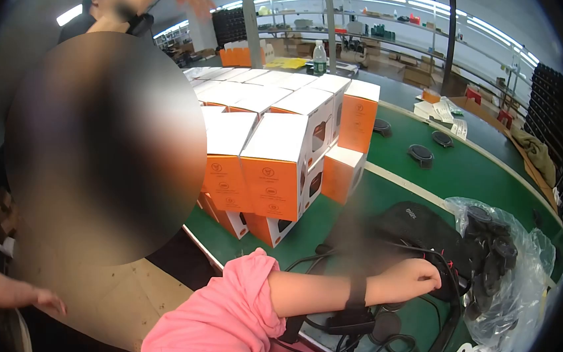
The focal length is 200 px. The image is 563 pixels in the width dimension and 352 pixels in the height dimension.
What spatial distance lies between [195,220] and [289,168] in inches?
12.72

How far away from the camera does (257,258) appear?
0.258 metres

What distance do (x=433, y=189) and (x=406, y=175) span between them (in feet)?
0.298

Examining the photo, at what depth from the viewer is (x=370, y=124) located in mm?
331

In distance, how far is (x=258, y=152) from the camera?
8.47 inches

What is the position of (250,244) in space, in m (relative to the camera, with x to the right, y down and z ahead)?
(-0.061, 0.136, 0.384)

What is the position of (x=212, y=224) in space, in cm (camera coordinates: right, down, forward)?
(-15.2, 10.7, 42.6)

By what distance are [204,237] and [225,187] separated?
0.199m

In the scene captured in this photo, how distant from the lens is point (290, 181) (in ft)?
0.729

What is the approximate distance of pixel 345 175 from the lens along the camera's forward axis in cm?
37.9

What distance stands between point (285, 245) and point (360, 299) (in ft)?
0.652

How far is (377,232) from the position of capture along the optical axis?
32.2cm

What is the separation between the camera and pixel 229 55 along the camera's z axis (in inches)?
51.87

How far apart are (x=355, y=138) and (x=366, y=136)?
22 millimetres

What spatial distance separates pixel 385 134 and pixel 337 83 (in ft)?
1.150

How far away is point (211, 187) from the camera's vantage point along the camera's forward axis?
0.851 feet

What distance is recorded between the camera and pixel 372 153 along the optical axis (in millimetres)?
555

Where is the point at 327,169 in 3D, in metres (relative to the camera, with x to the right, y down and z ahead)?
(0.091, -0.013, 0.400)
